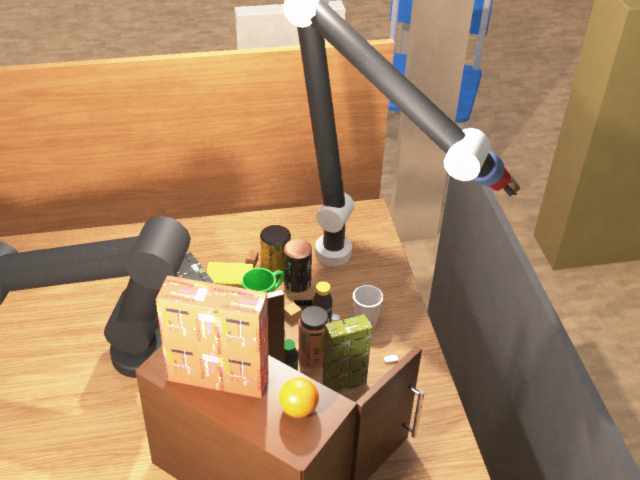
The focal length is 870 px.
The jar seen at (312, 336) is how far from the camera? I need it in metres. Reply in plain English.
The jar seen at (312, 336) is at a depth of 1.85 m.
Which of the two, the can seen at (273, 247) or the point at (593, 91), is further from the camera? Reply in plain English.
Measured from the camera, the farther of the can seen at (273, 247) and the point at (593, 91) is the point at (593, 91).
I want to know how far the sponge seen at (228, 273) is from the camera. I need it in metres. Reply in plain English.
The camera sees the sponge seen at (228, 273) at a depth of 2.10 m.
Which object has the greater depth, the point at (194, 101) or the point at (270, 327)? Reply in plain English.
Of the point at (194, 101) and the point at (270, 327), the one farther from the camera is the point at (194, 101).
